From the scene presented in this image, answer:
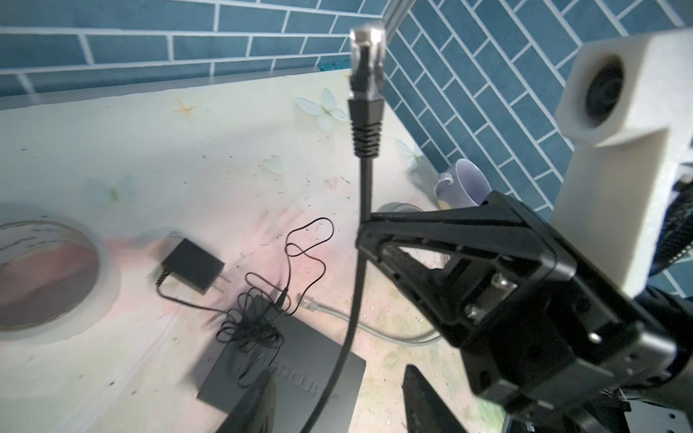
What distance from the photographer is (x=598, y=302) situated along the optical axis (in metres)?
0.088

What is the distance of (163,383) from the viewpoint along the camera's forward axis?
0.758 feet

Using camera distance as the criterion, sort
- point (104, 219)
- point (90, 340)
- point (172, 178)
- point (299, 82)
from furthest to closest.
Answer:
point (299, 82) > point (172, 178) > point (104, 219) > point (90, 340)

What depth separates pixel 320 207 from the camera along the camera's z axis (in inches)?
15.55

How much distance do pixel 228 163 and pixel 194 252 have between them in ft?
0.467

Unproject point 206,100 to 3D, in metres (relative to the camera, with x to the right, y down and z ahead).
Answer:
(-0.199, -0.192, 0.369)

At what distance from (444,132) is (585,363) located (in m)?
0.642

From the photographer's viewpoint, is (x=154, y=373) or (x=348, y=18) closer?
(x=154, y=373)

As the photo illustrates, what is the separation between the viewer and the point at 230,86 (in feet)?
1.311

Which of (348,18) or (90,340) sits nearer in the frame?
(90,340)

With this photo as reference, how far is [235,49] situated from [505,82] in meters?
0.534

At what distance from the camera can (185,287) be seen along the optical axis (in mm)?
267

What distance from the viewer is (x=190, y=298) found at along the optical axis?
266mm

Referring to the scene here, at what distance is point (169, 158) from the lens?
31.1cm

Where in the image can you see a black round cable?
(362, 209)

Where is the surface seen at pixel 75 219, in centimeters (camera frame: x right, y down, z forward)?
(-26.3, -1.6, 24.4)

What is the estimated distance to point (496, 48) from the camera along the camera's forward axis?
1.640 feet

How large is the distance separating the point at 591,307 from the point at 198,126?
16.74 inches
